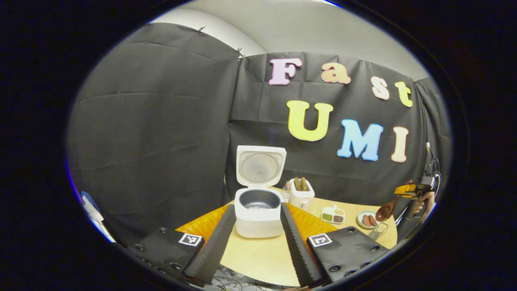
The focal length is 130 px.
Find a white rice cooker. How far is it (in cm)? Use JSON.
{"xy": [258, 220], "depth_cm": 43.8}
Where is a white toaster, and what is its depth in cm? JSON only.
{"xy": [300, 195], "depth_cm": 66.6}
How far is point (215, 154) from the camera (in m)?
1.140
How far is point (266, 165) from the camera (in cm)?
70.8
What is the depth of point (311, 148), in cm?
98.7
